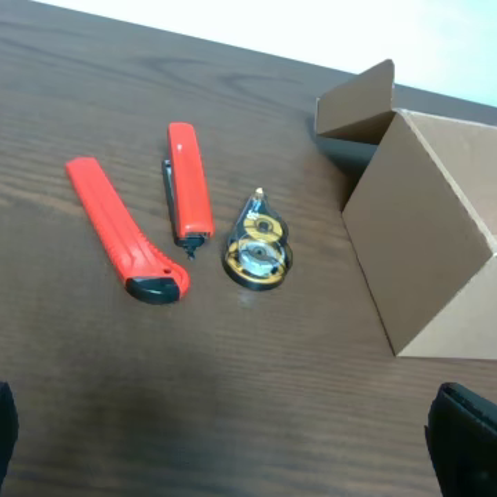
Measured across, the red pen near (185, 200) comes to 2.5 centimetres.
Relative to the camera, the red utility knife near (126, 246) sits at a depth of 27.8 centimetres.
